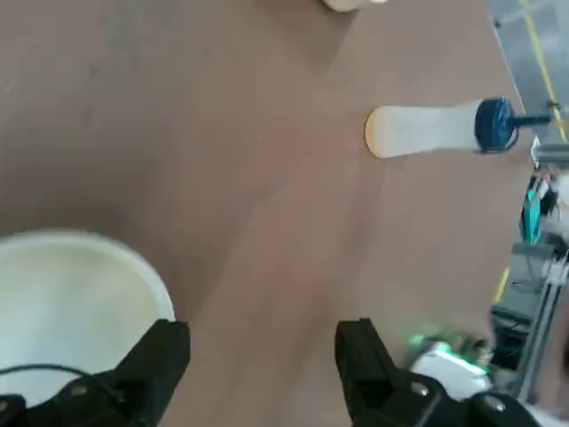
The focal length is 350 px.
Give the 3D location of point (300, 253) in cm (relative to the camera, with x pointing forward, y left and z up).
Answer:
(41.2, -1.5, -4.3)

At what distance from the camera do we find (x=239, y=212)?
355mm

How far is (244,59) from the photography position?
338mm

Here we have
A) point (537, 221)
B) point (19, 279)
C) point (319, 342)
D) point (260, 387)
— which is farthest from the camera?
point (537, 221)

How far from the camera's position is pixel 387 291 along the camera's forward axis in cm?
53.3

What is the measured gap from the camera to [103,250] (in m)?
0.26

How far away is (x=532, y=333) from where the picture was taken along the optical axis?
4.094 ft

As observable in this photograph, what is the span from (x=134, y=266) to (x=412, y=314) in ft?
1.56

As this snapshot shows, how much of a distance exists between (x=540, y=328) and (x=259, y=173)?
137.1cm

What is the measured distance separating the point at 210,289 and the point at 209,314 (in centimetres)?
2.6

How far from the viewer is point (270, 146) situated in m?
0.37

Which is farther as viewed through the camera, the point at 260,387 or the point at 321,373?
the point at 321,373

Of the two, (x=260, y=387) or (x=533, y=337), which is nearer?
(x=260, y=387)

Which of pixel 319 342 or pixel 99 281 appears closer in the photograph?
pixel 99 281

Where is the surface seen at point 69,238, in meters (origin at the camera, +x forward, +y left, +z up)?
(0.246, 0.157, -0.016)

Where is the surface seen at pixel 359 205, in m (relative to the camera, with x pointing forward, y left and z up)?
(0.469, -0.099, 0.015)

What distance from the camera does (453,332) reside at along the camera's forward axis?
690 mm

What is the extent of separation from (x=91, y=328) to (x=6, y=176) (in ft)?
0.43

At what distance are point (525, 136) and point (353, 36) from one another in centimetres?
63.3

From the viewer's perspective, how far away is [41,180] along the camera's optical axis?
248mm

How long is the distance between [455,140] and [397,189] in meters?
0.15

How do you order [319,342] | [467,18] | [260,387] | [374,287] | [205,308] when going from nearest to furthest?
[205,308]
[260,387]
[319,342]
[374,287]
[467,18]

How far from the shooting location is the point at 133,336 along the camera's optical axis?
0.973ft
